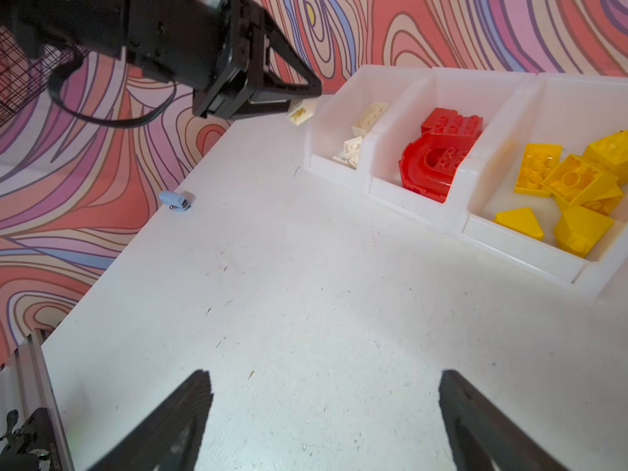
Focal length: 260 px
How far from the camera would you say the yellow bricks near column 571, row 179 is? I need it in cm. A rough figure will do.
23
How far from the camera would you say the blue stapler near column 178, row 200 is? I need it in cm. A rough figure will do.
55
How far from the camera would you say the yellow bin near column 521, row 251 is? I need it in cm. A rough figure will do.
23
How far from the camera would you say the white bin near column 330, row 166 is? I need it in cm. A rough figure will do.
39
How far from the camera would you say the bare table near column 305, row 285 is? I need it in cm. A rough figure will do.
35
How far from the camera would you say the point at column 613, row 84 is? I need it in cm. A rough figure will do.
23
